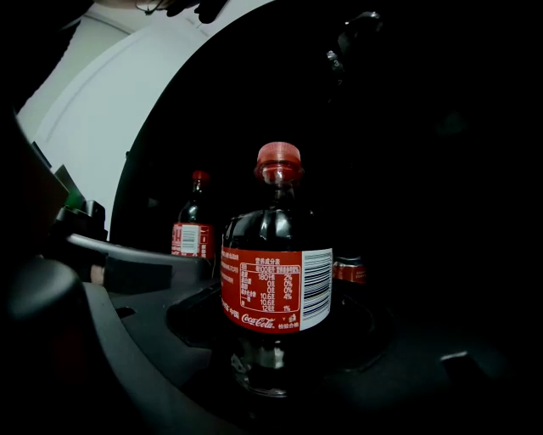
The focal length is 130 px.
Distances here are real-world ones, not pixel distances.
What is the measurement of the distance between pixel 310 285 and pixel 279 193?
2.06 inches

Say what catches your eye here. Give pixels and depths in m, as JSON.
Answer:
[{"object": "cola bottle", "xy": [277, 290], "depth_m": 0.052}]

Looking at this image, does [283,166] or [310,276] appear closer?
[310,276]

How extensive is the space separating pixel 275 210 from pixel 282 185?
0.82 inches

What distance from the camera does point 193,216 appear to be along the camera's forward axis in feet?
0.51

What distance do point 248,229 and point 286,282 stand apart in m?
0.03

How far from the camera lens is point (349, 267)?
0.15 metres

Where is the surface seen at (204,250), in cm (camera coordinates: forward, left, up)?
(15.2, 9.0, -4.5)

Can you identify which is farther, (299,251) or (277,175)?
(277,175)

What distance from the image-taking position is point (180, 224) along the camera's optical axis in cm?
14.3

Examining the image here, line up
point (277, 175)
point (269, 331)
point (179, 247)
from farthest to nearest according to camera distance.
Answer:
point (179, 247), point (277, 175), point (269, 331)

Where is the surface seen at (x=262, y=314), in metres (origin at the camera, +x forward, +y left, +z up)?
(0.052, 0.005, -0.047)

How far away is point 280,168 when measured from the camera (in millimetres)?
82

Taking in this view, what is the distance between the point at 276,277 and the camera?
0.173ft

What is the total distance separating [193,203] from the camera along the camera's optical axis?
0.536 ft

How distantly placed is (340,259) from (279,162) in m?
0.15

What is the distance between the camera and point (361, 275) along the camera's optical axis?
13.8cm

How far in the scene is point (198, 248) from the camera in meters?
0.15
